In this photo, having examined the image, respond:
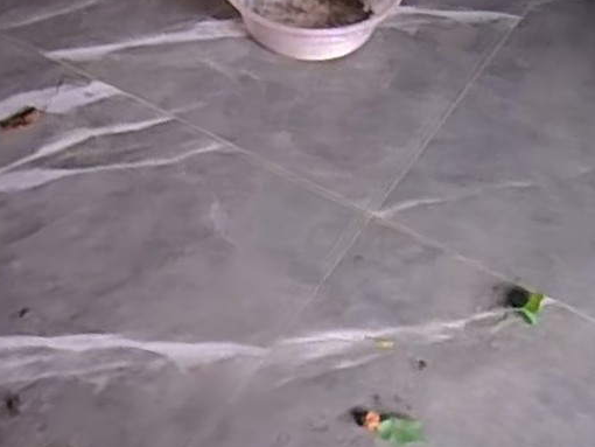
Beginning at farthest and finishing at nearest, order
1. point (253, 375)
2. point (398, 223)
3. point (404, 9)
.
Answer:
1. point (404, 9)
2. point (398, 223)
3. point (253, 375)

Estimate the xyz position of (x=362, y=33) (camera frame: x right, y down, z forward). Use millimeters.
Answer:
(92, -271, 1267)

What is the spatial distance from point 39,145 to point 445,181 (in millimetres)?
527

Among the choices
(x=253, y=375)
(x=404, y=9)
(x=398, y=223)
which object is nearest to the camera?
(x=253, y=375)

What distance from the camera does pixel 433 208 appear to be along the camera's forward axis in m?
1.132

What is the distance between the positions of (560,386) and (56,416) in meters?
0.541

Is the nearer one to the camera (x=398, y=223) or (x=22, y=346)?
(x=22, y=346)

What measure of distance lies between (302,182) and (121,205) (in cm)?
23.2

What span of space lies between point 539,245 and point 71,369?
581 millimetres

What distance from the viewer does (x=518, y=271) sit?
1107mm

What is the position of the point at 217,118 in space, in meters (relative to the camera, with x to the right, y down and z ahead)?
(-0.108, -0.142, 1.194)

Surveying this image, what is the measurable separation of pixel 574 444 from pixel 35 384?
1.869 ft

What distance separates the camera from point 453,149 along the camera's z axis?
1.205 meters

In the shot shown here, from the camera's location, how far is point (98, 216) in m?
1.082

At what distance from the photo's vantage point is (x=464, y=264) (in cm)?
108.1

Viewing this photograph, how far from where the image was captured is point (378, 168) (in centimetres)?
117.3

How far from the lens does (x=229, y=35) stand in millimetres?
1307

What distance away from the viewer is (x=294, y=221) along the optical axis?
110.8 cm

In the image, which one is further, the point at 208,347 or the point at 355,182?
the point at 355,182

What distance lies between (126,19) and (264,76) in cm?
22.4

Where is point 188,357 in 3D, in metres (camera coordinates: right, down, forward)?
(-0.119, 0.146, 0.970)

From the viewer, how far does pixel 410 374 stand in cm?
97.9

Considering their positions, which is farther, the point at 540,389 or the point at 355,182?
the point at 355,182
